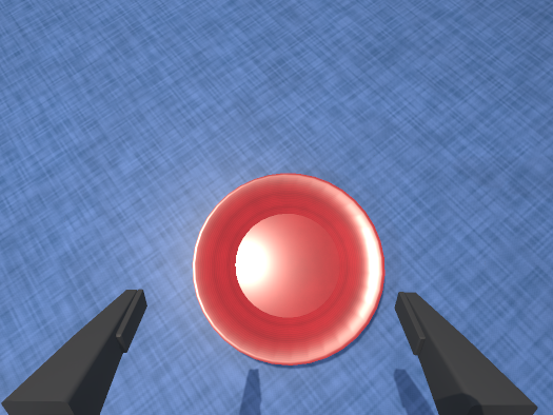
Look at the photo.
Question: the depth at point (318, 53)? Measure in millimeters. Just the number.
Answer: 422

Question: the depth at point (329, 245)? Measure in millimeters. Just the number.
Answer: 337

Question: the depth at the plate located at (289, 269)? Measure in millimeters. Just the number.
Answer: 331

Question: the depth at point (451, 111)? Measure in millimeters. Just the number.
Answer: 387

